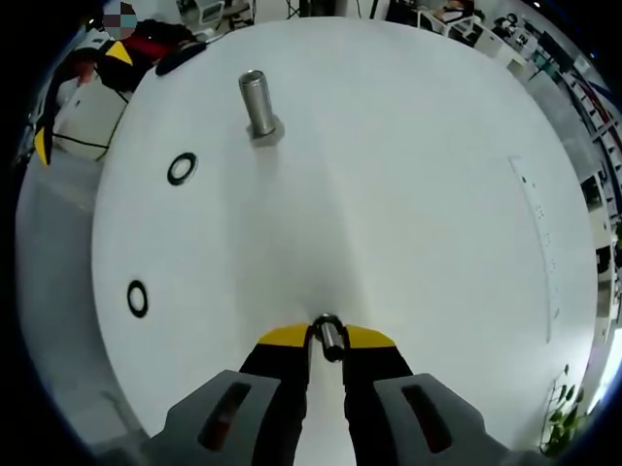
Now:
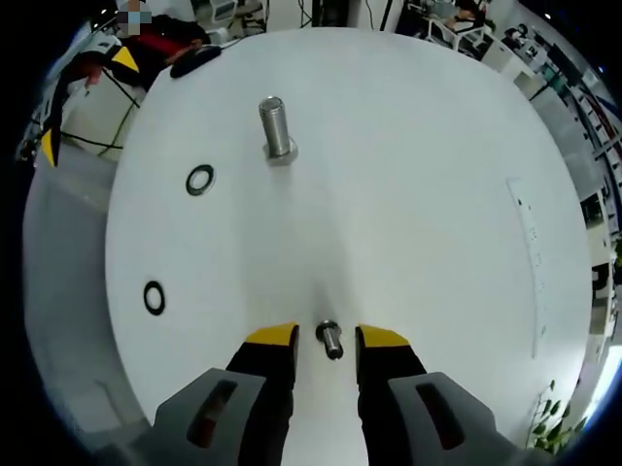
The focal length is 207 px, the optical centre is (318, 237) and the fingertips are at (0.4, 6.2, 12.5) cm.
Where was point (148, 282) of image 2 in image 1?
[131, 281]
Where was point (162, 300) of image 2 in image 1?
[145, 300]
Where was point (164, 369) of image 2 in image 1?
[154, 375]
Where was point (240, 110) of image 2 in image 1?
[224, 100]
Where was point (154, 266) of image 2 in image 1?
[139, 265]
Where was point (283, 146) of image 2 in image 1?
[267, 123]
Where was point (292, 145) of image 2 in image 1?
[277, 123]
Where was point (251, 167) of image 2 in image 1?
[235, 151]
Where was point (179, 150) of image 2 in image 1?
[163, 143]
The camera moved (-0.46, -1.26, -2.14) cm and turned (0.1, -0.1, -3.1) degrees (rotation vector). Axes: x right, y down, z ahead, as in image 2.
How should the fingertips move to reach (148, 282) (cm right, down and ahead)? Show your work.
In image 1: (131, 281)
Lens distortion: too large to triangulate
Estimated depth: about 15.4 cm
Right of the camera: about -17.4 cm
Down from the camera: about 4.6 cm
Offset = (right, down, depth) - fingertips = (-17.4, 4.6, 15.4) - (0.4, 6.2, 12.5) = (-17.8, -1.6, 2.9) cm
Between the fingers? no
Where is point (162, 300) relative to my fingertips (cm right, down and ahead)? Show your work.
In image 1: (145, 300)
Lens distortion: too large to triangulate
Estimated depth: about 15.1 cm
Right of the camera: about -15.1 cm
Down from the camera: about 6.1 cm
Offset = (right, down, depth) - fingertips = (-15.1, 6.1, 15.1) - (0.4, 6.2, 12.5) = (-15.5, -0.1, 2.6) cm
Between the fingers? no
